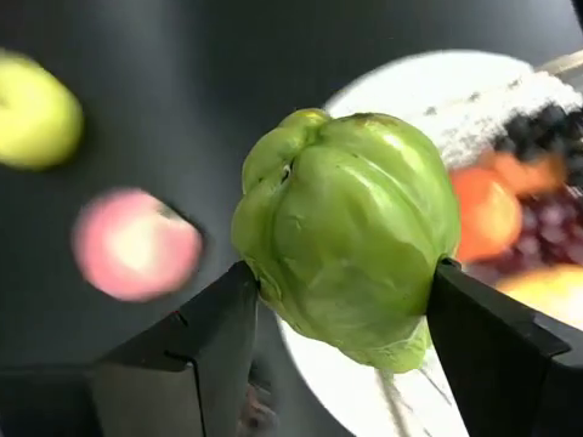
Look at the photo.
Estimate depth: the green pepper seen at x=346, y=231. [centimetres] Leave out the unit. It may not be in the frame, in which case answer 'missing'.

8.8

